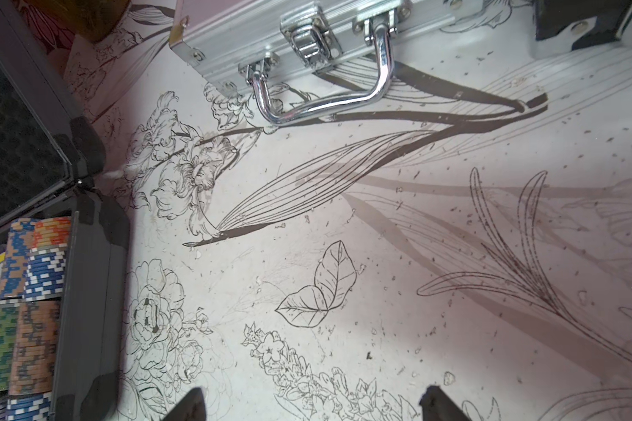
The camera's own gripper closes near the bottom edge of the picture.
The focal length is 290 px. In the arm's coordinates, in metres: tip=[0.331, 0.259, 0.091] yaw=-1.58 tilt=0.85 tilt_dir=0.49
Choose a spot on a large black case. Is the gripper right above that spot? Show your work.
Large black case: at (7, 145)
Spot straight below the gripper: (380, 371)
Error right in the picture ≈ -0.347 m
Error up in the picture ≈ 0.185 m
Picture right, in the arm's axes = (cos(yaw), sin(yaw)) = (cos(-1.58), sin(-1.58)) = (-0.009, -1.000)
Picture up, in the arm's axes = (-sin(yaw), cos(yaw)) = (1.000, -0.009)
Move = error right * picture right + error up * picture up = -0.347 * (-0.009, -1.000) + 0.185 * (1.000, -0.009) = (0.188, 0.345) m
New position = tip + move = (0.331, 0.259) + (0.188, 0.345) = (0.519, 0.604) m
Length of the move = sqrt(0.188^2 + 0.345^2) = 0.393 m
Lined up (within 0.02 m)? 0.393 >= 0.02, so no
